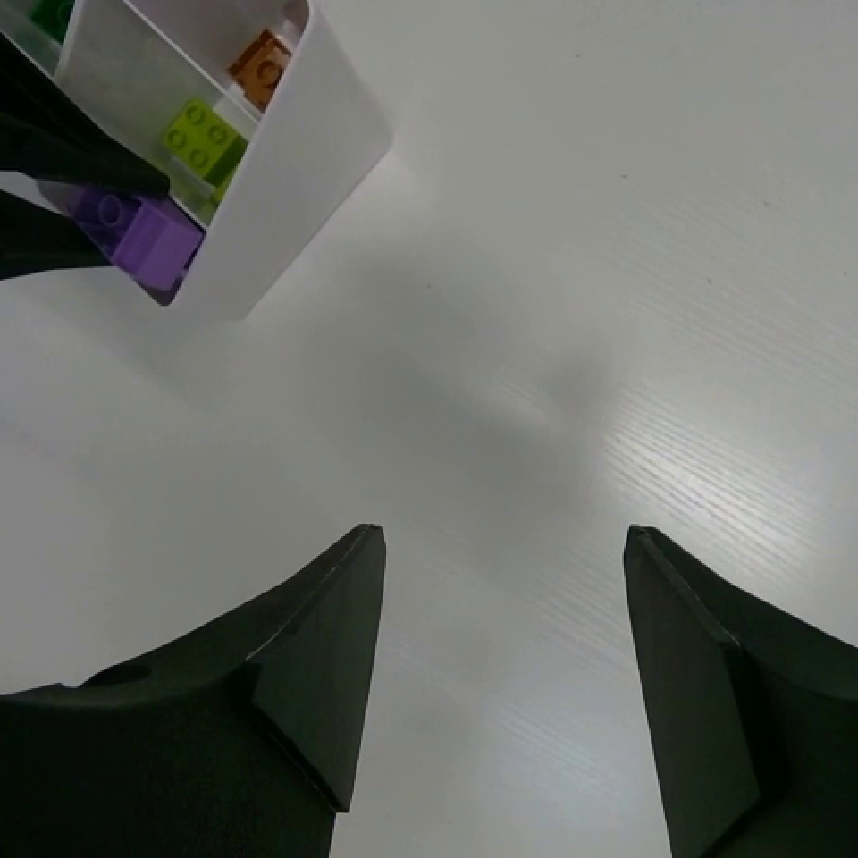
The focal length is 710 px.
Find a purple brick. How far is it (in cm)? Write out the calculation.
Pixel: (140, 233)
Opposite edges: (111, 262), (157, 200)
Size in pixels = √((157 − 111)² + (262 − 200)²) = 77 px
Physical size ≈ 3.3 cm
Distance from the camera = focal length × physical size / size in pixels = 710 × 3.3 / 77 = 30.4 cm
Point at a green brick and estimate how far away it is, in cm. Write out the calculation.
Pixel: (201, 138)
Opposite edges: (186, 164), (224, 121)
Size in pixels = √((224 − 186)² + (164 − 121)²) = 57 px
Physical size ≈ 3.1 cm
Distance from the camera = focal length × physical size / size in pixels = 710 × 3.1 / 57 = 38.6 cm
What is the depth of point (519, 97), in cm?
38.3
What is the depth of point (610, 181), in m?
0.38
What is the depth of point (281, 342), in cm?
40.0
